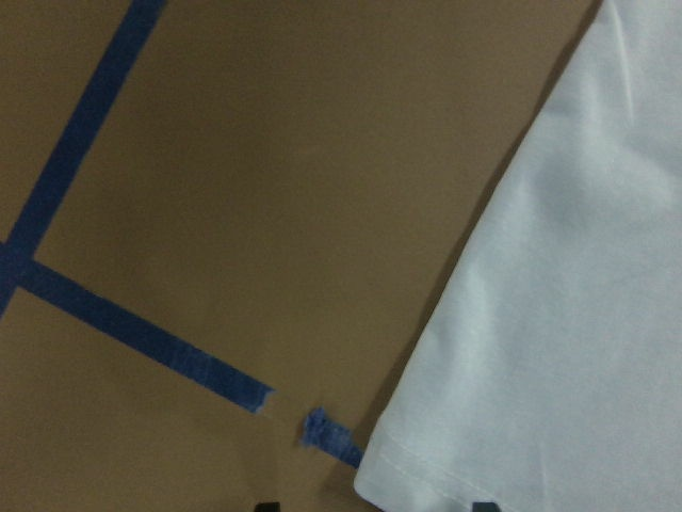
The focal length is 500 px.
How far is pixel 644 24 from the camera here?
0.156 metres

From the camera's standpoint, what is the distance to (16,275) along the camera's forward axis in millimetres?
160

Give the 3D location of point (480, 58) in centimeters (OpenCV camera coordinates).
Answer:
(4.4, -6.3, 15.7)

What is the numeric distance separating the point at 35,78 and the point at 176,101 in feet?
0.152

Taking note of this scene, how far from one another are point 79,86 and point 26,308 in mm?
74

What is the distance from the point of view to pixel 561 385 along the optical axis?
15.9 cm

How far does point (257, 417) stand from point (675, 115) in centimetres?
16.5

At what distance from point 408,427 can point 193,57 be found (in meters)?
0.136

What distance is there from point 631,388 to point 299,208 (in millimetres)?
121

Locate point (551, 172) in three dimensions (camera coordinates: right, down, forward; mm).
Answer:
(66, -27, 157)

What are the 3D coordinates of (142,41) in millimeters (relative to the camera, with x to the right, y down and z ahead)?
(-64, -69, 158)

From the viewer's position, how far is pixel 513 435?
159mm

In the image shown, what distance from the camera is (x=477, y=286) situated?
15.8 centimetres

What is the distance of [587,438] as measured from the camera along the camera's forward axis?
159mm

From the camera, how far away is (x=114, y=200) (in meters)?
0.159

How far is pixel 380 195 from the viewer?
15.8cm

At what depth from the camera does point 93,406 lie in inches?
6.34

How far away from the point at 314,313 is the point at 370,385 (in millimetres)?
30
